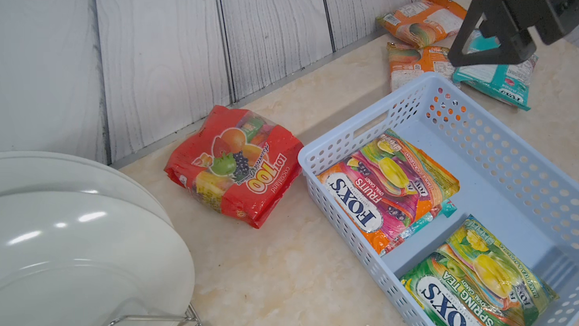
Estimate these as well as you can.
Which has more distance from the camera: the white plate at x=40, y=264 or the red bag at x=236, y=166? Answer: the red bag
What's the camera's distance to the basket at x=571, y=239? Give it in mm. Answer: about 341 mm
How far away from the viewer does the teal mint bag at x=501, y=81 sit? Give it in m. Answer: about 0.454 m
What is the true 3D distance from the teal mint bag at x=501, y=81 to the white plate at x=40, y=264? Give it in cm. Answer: about 62.0 cm
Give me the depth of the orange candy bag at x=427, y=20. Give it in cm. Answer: about 52.4 cm
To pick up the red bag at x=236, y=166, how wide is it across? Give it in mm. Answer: about 149 mm
